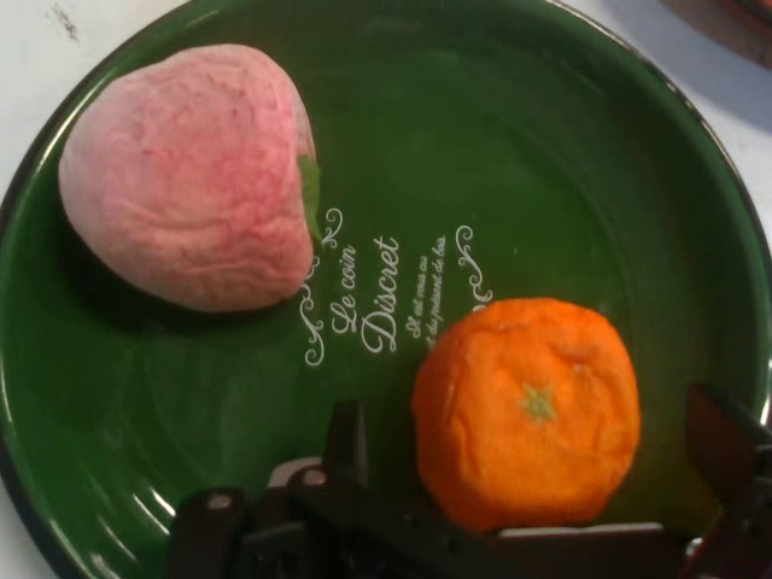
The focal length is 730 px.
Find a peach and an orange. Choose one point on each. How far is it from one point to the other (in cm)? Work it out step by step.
Peach: at (187, 180), depth ≈ 18.2 cm
Orange: at (527, 411), depth ≈ 17.8 cm
Offset in the image plane ≈ 10.1 cm
Depth offset = 18.2 - 17.8 = 0.4 cm
Straight-line distance = sqrt(offset in the image plane^2 + depth offset^2) = sqrt(10.1^2 + 0.4^2) = 10.1 cm
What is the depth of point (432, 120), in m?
0.252
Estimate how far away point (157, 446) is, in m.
0.214
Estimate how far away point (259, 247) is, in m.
0.190
